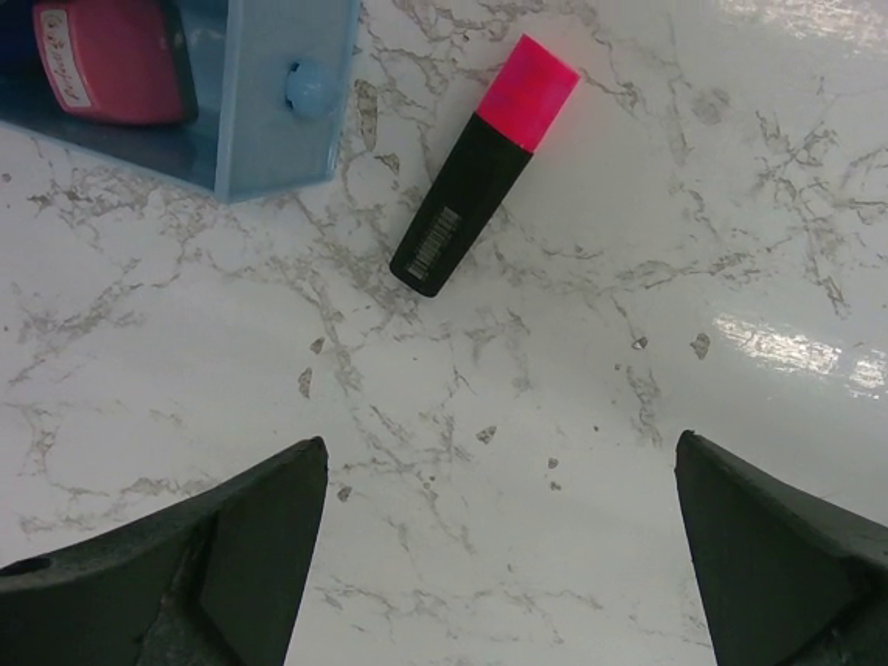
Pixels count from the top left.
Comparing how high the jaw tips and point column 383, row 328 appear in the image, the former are lower.
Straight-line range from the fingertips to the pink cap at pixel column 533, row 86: 6 inches.
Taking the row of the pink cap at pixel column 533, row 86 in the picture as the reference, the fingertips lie below it.
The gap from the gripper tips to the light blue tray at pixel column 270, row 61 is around 6 inches.
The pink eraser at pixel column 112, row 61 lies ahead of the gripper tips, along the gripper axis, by 6 inches.
